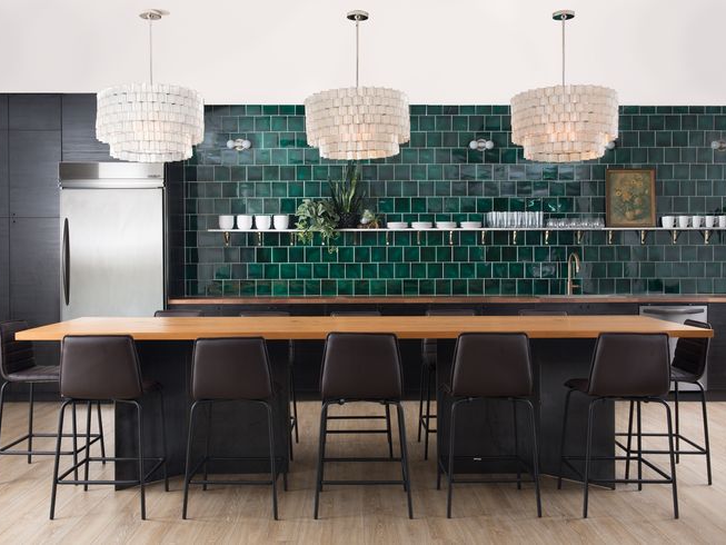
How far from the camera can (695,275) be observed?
274 inches

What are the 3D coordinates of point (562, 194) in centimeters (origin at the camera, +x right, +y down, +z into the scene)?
(204, -80, 703)

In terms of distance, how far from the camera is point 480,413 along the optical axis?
3.95 m

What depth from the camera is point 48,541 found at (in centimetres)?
310

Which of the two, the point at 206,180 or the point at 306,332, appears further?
the point at 206,180

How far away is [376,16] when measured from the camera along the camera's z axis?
19.1ft

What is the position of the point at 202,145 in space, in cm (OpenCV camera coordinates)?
(-165, -131, 701)

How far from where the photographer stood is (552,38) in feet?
19.8

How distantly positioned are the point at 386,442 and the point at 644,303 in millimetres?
2912

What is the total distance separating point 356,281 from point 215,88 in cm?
236

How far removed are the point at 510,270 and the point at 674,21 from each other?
2.69 m

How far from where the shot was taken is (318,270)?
703cm

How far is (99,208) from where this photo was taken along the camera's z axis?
623cm

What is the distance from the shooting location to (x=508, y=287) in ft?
23.1

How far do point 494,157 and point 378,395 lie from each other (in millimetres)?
4296

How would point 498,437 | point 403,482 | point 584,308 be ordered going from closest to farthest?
point 403,482, point 498,437, point 584,308

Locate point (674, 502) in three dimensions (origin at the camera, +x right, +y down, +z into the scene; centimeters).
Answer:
(153, 113, 337)

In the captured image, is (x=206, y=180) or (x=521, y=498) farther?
(x=206, y=180)

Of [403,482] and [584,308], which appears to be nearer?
[403,482]

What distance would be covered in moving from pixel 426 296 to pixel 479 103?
6.64 ft

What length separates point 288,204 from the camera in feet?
23.1

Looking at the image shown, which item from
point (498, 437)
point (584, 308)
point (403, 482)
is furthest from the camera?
point (584, 308)

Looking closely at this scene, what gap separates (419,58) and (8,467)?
181 inches
